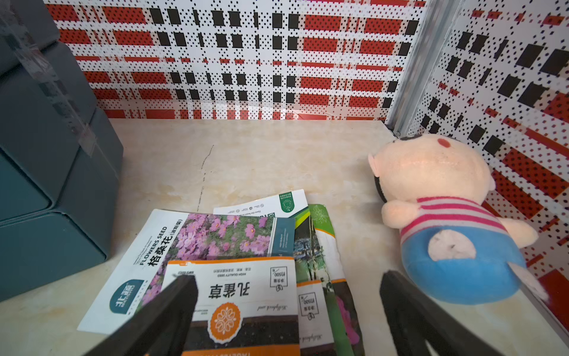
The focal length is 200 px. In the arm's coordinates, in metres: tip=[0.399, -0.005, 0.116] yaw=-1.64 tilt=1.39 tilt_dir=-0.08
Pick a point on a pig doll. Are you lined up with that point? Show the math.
Pig doll: pixel (463, 260)
Spot straight below the gripper: (283, 348)
Gap right in the picture ≈ 0.136 m
Gap up in the picture ≈ 0.040 m
Picture right, in the arm's axes = (cos(yaw), sin(yaw)) = (cos(-1.64), sin(-1.64)) = (-0.069, -0.998)
Picture up, in the arm's axes = (-sin(yaw), cos(yaw)) = (0.998, -0.069)
Move = gap right × picture right + gap up × picture up = 0.136 × (-0.069, -0.998) + 0.040 × (0.998, -0.069) = (0.031, -0.138) m
Target = tip + move = (0.399, -0.005) + (0.031, -0.138) = (0.430, -0.143) m
Length of the move = √(0.031² + (-0.138)²) = 0.141 m
Lined up (within 0.02 m)? 0.141 ≥ 0.02, so no
